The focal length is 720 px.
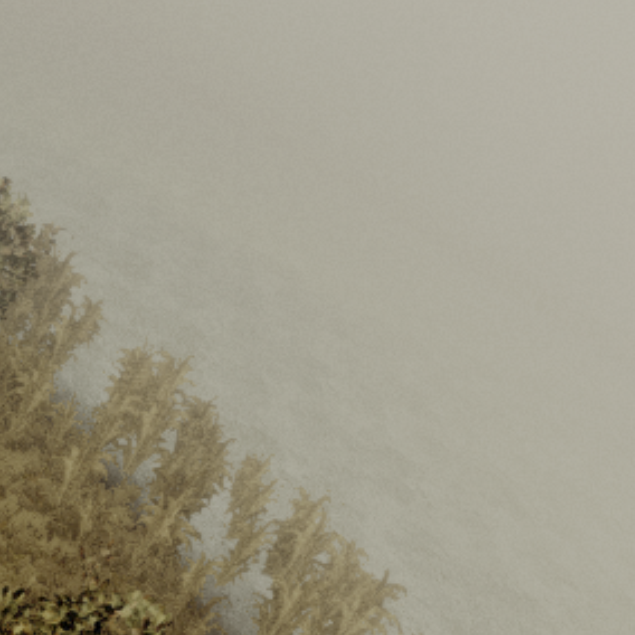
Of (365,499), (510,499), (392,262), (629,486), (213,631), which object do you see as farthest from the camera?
(392,262)

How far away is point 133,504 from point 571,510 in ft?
59.3

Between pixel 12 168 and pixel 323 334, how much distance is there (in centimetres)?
1363

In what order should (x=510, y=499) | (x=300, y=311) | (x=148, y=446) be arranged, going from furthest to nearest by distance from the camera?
(x=300, y=311), (x=510, y=499), (x=148, y=446)

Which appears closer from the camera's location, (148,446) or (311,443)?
(148,446)

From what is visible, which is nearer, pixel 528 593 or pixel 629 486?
pixel 528 593

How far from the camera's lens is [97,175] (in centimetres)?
3242

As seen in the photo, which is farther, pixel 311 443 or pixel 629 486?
pixel 629 486

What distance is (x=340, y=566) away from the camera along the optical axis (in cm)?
1183

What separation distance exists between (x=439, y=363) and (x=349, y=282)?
8.30 meters

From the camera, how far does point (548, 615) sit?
1794 centimetres

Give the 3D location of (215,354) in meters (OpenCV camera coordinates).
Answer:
(-3.13, 1.15, 21.19)

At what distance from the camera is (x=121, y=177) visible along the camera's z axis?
3455cm

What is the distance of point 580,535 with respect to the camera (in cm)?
2410
